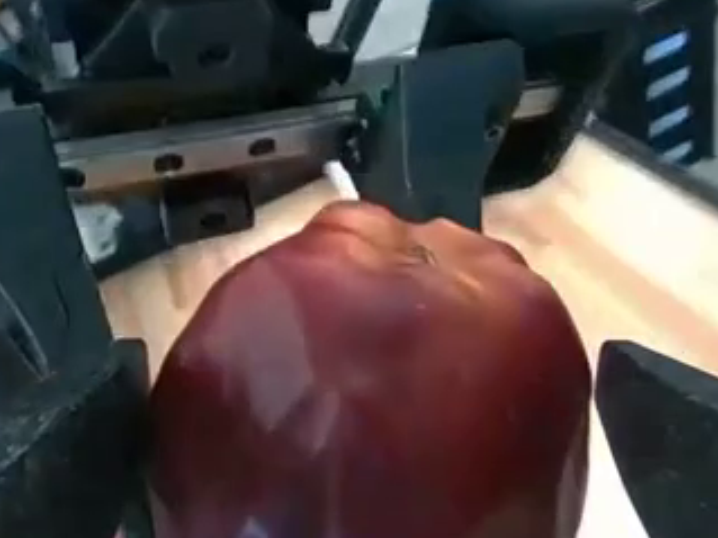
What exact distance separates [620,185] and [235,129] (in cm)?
44.9

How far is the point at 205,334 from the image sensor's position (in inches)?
3.78

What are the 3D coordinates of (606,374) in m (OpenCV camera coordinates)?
(0.035, 0.015, 0.108)

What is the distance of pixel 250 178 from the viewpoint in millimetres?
166

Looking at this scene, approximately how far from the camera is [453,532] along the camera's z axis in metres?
0.088

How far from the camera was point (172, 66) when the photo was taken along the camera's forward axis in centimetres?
14.2

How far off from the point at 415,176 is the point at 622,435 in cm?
6.4

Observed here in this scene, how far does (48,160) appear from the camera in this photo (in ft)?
0.393

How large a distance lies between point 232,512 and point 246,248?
0.534 metres

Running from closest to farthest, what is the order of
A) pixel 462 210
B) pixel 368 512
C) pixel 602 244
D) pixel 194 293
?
1. pixel 368 512
2. pixel 462 210
3. pixel 602 244
4. pixel 194 293

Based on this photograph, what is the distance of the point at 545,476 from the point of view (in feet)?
0.312

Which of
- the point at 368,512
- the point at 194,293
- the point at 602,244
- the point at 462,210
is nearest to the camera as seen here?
the point at 368,512

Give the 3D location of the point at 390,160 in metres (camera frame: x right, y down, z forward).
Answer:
(0.006, -0.023, 0.153)

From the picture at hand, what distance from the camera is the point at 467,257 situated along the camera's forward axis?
0.100 m

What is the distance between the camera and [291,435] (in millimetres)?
86

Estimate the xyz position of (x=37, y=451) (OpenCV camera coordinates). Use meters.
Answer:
(-0.032, 0.018, 0.071)

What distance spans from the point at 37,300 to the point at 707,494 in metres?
0.101

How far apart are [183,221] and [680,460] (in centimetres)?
11.8

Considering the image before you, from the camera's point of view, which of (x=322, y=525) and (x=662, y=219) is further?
(x=662, y=219)

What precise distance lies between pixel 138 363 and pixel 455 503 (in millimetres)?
46

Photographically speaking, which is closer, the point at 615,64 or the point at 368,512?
the point at 368,512

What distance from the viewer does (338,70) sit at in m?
0.162

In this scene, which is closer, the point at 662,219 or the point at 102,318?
the point at 102,318
